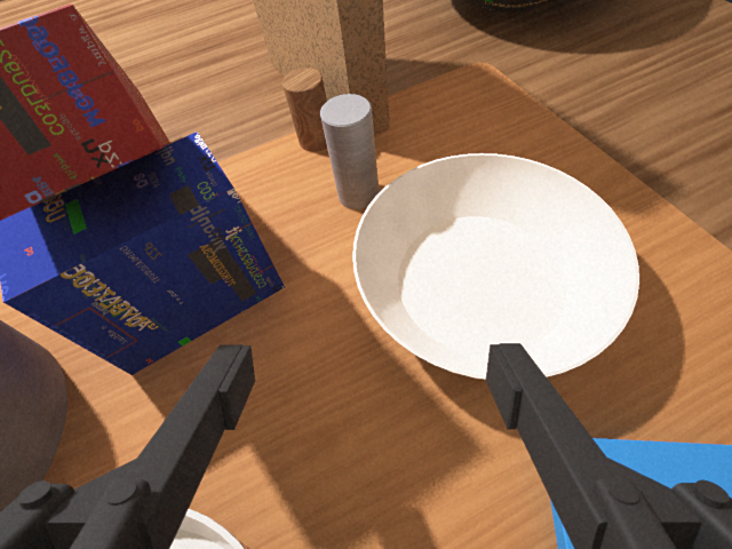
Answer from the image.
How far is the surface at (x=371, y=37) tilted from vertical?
Approx. 0 degrees
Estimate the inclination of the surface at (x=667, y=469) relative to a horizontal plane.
Approx. 0 degrees
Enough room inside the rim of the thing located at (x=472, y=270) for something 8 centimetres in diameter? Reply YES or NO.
YES
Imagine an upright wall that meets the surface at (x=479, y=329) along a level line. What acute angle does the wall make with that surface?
Approx. 90 degrees
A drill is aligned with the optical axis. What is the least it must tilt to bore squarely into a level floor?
Approx. 33 degrees
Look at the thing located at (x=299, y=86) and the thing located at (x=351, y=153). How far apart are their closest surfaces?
Approx. 4 centimetres
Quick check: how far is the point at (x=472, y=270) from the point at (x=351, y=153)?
Approx. 8 centimetres
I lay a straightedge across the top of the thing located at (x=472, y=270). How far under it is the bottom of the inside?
Approx. 3 centimetres
